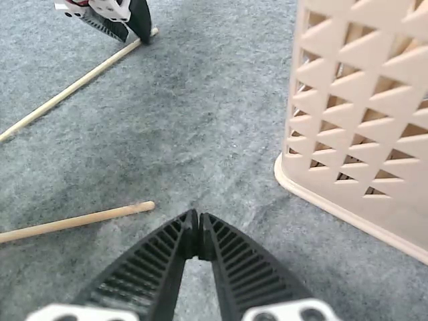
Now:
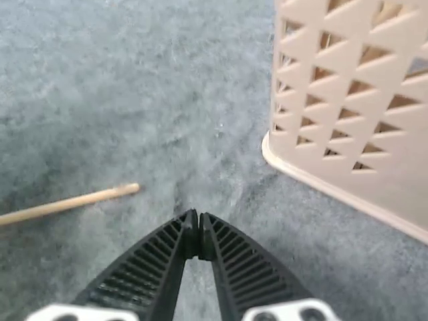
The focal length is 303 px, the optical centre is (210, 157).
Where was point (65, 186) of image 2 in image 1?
[83, 202]
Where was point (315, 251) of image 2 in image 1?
[327, 275]
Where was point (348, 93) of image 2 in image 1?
[362, 121]
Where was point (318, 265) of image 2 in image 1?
[330, 290]
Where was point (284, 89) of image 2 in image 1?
[298, 115]
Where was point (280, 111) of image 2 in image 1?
[294, 135]
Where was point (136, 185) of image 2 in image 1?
[151, 203]
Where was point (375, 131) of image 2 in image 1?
[388, 158]
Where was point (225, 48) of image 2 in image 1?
[239, 71]
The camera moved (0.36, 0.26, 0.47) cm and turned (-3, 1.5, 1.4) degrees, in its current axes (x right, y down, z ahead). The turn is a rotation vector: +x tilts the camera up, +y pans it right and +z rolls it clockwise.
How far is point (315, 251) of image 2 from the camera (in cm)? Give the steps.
Match in image 1: (327, 275)
Lens distortion: small
Without the rotation = (327, 275) rotated by (3, -1.5, -1.4) degrees = (318, 253)
Parallax in x = 318 - 315 = 3 px, too small to triangulate
Estimated depth ≈ 16.1 cm
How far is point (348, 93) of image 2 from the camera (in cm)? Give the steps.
Match in image 1: (362, 121)
Lens distortion: small
Without the rotation = (362, 121) rotated by (3, -1.5, -1.4) degrees = (352, 102)
Parallax in y = 102 - 93 = 9 px, too small to triangulate
Estimated depth ≈ 12.2 cm
